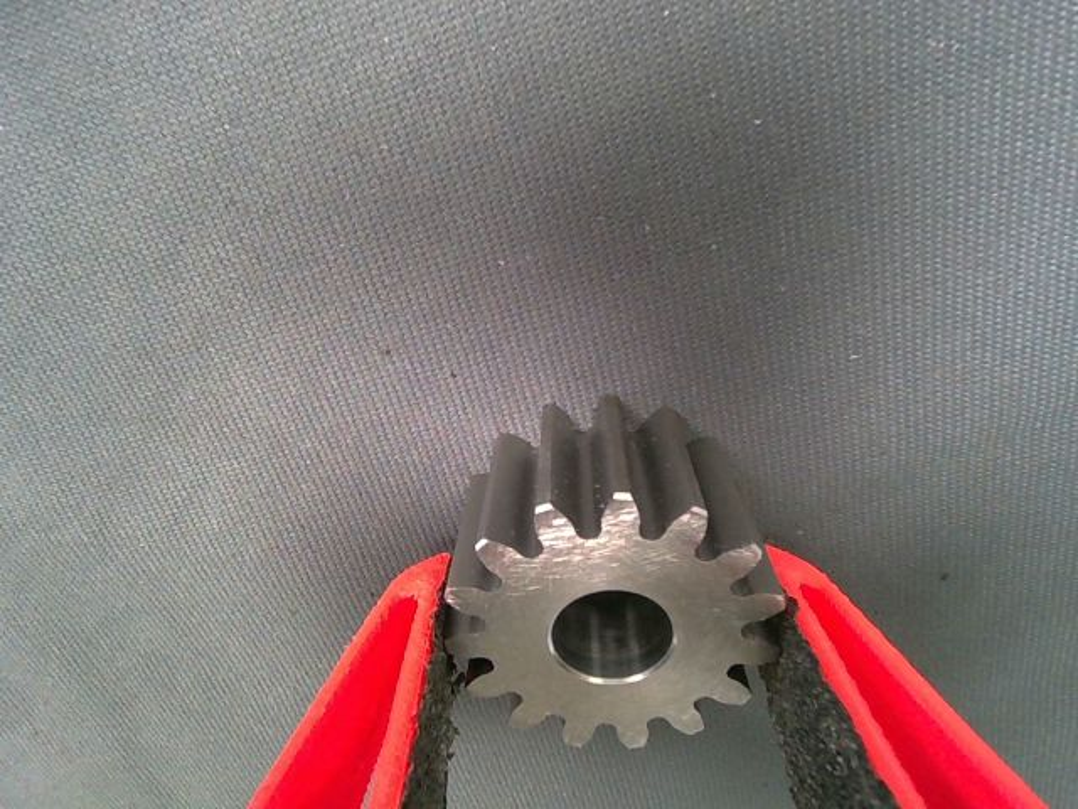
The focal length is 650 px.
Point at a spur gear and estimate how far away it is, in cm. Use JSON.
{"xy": [603, 518], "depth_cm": 7.0}
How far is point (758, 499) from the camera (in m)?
0.10
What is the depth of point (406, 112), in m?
0.07
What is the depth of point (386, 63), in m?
0.07
